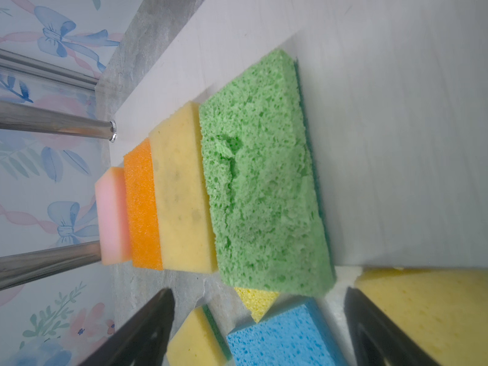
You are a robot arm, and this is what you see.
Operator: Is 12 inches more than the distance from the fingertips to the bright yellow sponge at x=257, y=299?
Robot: Yep.
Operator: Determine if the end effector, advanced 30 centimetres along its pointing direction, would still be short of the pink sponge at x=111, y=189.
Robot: Nope.
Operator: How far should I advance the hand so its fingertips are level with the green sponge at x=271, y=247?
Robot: 24 millimetres.
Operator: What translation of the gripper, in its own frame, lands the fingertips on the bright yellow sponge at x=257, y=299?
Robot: Left: 6 millimetres, down: 102 millimetres, forward: 74 millimetres.
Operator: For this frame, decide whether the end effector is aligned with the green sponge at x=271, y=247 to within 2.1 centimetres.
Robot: Yep.
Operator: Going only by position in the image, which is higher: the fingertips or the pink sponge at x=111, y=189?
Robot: The pink sponge at x=111, y=189.
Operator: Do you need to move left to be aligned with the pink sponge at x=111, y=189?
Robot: Yep.
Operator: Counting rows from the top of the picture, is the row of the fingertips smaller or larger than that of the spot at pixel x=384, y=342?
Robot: Smaller.
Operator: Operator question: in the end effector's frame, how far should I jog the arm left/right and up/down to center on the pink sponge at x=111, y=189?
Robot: Left: 176 millimetres, down: 24 millimetres.
